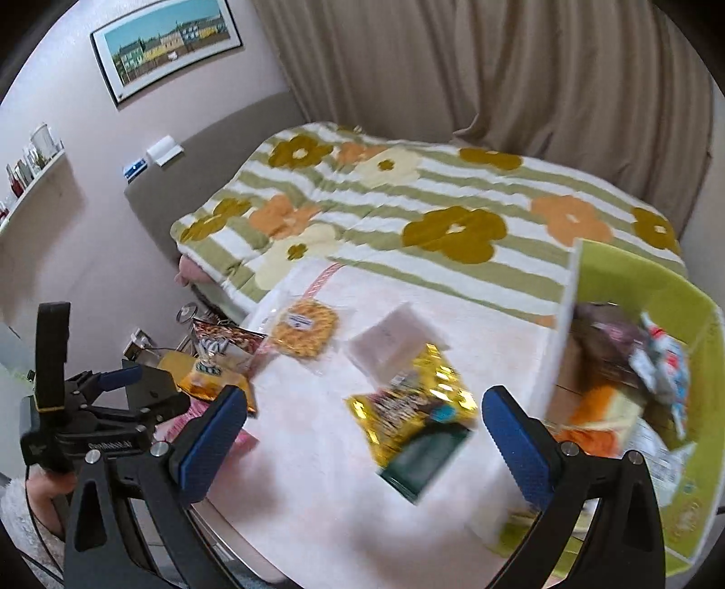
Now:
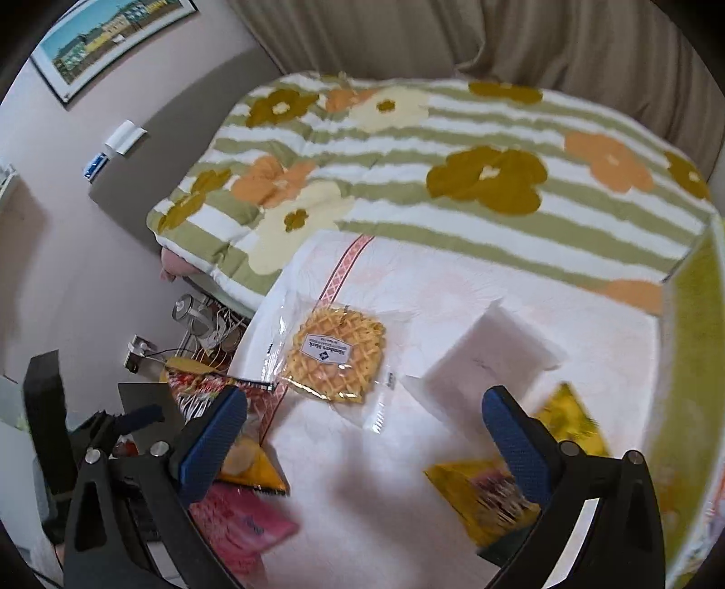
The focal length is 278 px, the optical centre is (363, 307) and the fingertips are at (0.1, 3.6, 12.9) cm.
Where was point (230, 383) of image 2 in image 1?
[236, 333]
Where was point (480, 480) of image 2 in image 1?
[374, 396]
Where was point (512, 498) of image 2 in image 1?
[392, 410]
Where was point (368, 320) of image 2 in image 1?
[328, 309]
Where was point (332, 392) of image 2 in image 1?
[298, 346]
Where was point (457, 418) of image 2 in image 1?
[369, 368]
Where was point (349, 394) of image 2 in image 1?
[307, 348]
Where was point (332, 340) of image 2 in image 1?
[304, 317]
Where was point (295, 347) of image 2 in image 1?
[281, 320]
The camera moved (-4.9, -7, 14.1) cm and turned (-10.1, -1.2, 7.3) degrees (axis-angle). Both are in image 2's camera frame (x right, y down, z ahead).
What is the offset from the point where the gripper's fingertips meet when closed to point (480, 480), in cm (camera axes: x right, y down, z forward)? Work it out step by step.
In image 1: (374, 396)
Lens distortion: too large to triangulate
Depth by eye ≈ 13.9 cm
Right of the camera ≈ 7.4 cm
Down from the camera ≈ 10.9 cm
Offset = (right, down, depth) − fingertips = (7.4, 10.9, 13.9) − (0.1, 3.6, 12.9) = (7.3, 7.3, 1.0) cm
Is that point where the fingertips would close? no
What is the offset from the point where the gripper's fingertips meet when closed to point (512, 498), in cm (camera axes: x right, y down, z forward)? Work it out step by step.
In image 1: (392, 410)
Lens distortion: too large to triangulate
Depth by eye ≈ 12.2 cm
Right of the camera ≈ 9.2 cm
Down from the camera ≈ 11.7 cm
Offset = (right, down, depth) − fingertips = (9.2, 11.7, 12.2) − (0.1, 3.6, 12.9) = (9.1, 8.1, -0.7) cm
Is that point where the fingertips would close? no
